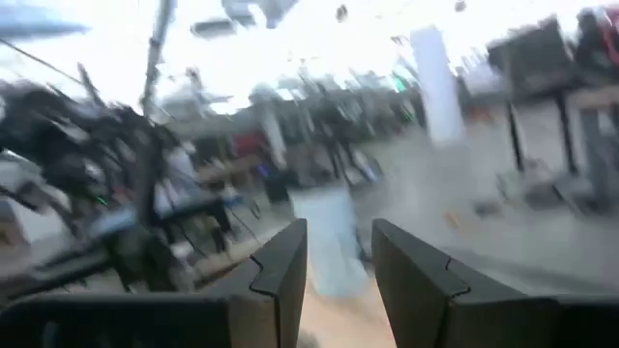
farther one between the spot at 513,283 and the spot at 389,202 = The spot at 389,202
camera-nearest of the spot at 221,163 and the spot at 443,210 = The spot at 443,210
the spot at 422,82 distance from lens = 429cm
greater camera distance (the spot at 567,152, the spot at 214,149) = The spot at 214,149
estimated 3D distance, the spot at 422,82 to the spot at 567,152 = 197cm
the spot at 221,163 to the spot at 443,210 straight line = 305cm
